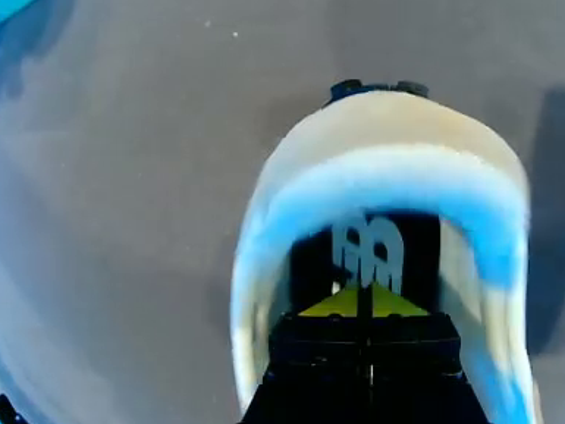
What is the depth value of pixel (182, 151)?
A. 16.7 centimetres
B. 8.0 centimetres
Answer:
A
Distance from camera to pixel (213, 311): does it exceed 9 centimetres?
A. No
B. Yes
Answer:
B
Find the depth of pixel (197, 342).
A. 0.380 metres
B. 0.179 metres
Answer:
B
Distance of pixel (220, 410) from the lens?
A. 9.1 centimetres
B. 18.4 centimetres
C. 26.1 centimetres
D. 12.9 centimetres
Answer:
B
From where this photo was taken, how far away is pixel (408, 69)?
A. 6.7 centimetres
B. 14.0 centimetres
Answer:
B
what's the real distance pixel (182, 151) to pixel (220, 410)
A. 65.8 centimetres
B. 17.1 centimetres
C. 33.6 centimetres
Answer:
B
